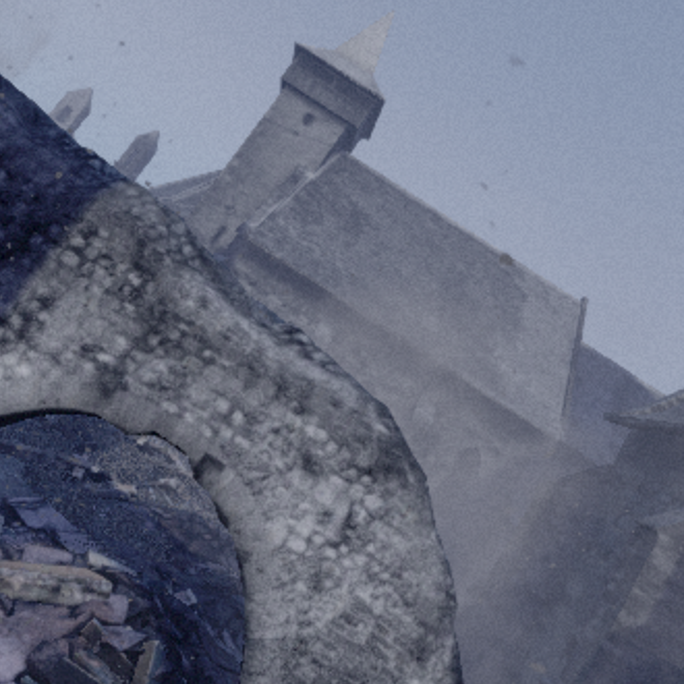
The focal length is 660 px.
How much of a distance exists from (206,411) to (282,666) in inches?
65.0

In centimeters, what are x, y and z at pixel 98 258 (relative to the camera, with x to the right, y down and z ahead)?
(-177, -64, 485)

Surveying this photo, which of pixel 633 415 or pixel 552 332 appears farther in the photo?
pixel 552 332

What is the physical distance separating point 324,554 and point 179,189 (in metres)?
28.6

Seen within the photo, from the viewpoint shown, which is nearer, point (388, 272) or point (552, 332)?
point (388, 272)

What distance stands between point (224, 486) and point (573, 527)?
495 inches

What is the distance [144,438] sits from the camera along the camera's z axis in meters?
17.8

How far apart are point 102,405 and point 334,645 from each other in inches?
86.1

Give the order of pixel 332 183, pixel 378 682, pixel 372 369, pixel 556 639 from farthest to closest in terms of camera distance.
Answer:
pixel 332 183, pixel 372 369, pixel 556 639, pixel 378 682

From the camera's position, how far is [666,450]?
14034mm

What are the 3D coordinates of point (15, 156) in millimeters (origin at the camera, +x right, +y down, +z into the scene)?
(-2458, -1422, 4904)

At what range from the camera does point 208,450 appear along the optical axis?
15.4ft

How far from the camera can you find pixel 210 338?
4795 millimetres

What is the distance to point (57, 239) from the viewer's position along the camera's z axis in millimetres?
4850

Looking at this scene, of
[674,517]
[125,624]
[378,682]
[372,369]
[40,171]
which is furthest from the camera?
[372,369]

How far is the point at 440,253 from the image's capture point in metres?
26.8

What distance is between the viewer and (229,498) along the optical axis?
15.3ft

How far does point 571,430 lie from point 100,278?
22.4 meters

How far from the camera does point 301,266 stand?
23.0 meters

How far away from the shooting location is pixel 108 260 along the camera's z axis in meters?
4.86

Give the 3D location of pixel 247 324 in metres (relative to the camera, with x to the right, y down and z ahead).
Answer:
(-0.68, -0.16, 4.89)

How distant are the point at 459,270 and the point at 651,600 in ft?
56.9

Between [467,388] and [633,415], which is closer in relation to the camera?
[633,415]
